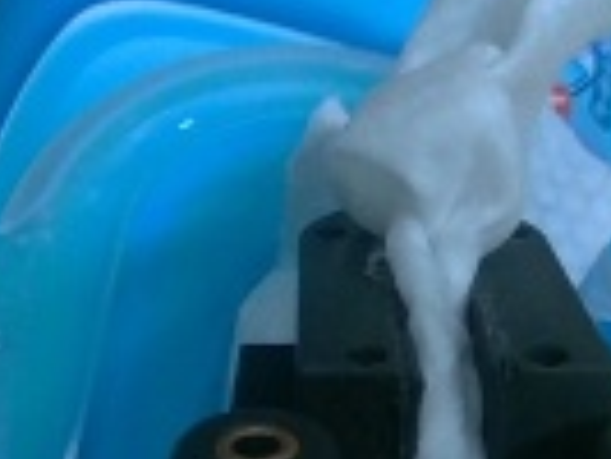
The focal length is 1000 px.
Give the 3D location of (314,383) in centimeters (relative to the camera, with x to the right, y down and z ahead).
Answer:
(0.1, 1.2, 8.0)

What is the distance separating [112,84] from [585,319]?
0.267 feet

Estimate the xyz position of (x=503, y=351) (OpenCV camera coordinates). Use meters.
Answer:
(0.016, 0.010, 0.083)

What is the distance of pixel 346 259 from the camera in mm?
98

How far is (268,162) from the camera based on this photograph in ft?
0.433

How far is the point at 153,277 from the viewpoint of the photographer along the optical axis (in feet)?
0.384

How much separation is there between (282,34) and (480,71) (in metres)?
0.056

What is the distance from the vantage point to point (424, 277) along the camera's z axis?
9.5cm

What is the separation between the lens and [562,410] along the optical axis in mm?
79

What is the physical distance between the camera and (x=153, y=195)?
130 millimetres

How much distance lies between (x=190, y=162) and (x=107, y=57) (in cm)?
2.5

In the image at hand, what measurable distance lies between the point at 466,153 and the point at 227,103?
5.1cm

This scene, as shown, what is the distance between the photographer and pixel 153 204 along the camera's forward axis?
127mm

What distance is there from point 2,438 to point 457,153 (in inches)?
2.44

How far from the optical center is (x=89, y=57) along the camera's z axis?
5.75 inches

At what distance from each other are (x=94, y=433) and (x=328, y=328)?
0.039 m

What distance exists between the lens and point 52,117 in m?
0.141

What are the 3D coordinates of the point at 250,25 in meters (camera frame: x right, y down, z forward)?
(-0.008, -0.030, 0.150)
